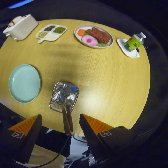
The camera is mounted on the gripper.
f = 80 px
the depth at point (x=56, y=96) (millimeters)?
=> 274 millimeters
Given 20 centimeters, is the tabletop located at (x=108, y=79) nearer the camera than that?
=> No
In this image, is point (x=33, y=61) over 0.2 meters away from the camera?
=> Yes
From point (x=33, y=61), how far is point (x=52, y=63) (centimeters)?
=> 10.4 centimeters
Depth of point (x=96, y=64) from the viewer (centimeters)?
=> 32.7 centimeters
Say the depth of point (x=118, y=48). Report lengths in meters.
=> 0.352 meters
